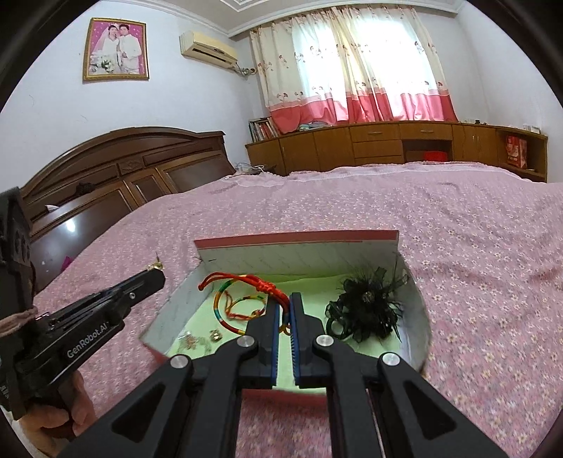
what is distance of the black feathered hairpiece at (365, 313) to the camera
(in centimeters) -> 18.8 cm
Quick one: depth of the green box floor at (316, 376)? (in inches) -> 2.6 in
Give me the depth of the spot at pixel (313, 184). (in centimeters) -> 86.9 cm
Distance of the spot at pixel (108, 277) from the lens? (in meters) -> 0.407 m
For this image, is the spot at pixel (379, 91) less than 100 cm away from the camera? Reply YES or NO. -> NO
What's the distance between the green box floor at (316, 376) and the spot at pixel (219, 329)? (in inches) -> 8.3 in
